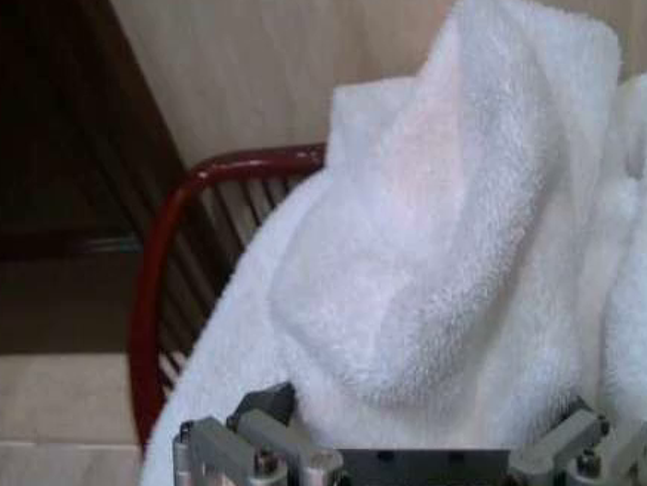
Tell me whether the surface at x=635, y=14 is closer to the camera than the surface at x=197, y=83. Write 1 for yes and 0 for no.
Answer: 1
What's the distance from my viewpoint to the surface at x=436, y=5 (mm)?
Answer: 268 mm
is the camera less than 500 mm away from the surface at x=301, y=120
Write 1 for yes and 0 for no.
Answer: 1
how far away is the surface at x=336, y=39 from the camera in this shot
Answer in mm.
Answer: 294 mm
Find the distance between the surface at x=401, y=45 and the camera. Answer in mm.
Answer: 287 mm
